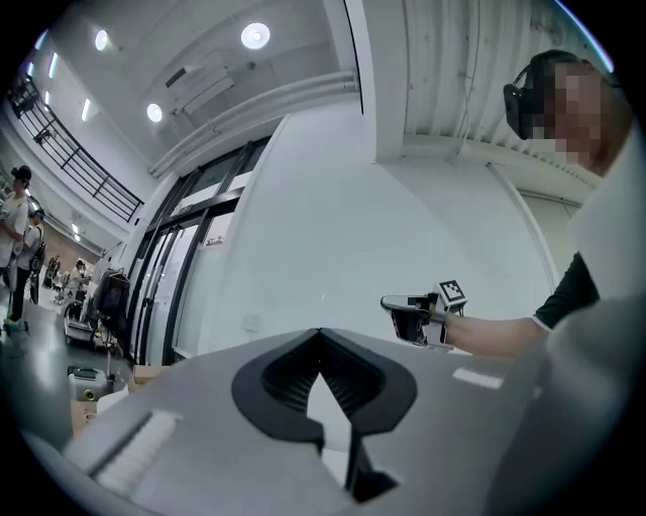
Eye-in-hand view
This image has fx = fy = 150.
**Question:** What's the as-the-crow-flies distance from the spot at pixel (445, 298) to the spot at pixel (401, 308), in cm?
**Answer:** 10.5cm

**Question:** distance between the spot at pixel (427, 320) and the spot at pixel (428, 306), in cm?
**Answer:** 3.4cm

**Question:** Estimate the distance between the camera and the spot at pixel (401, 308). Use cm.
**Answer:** 33.0cm

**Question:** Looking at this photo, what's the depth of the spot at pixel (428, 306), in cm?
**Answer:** 31.2cm

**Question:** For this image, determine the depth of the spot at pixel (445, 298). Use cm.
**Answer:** 28.4cm

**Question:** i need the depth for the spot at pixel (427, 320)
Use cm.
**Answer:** 30.5cm

